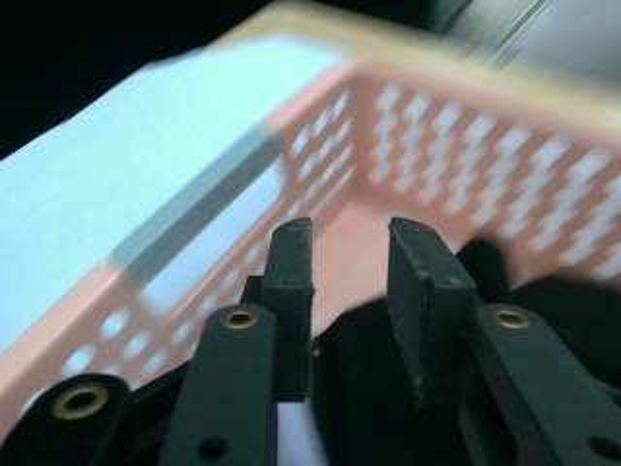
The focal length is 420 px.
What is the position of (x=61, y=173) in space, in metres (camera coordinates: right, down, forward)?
(-0.180, -0.043, 0.306)

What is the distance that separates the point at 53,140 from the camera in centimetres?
32.3

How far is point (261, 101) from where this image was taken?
0.337 m

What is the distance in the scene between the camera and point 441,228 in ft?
0.755

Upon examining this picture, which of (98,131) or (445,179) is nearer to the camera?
(445,179)

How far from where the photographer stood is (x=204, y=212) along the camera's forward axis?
150 mm

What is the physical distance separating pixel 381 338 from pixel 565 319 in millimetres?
83

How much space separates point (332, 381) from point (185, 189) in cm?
10.4

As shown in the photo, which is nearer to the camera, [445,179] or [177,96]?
[445,179]

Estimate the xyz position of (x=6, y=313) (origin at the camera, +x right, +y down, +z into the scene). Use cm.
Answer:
(-17.1, 4.6, 23.9)

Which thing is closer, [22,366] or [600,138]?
[22,366]

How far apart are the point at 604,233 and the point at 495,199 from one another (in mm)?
47

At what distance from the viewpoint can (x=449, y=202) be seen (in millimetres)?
220

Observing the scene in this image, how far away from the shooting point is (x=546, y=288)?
0.200m

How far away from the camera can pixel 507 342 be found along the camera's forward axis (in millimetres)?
63

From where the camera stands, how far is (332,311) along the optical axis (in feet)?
0.665

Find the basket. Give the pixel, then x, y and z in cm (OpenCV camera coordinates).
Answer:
[198, 292], at (-4.3, 2.3, 16.5)

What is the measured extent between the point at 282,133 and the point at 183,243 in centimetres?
5.7
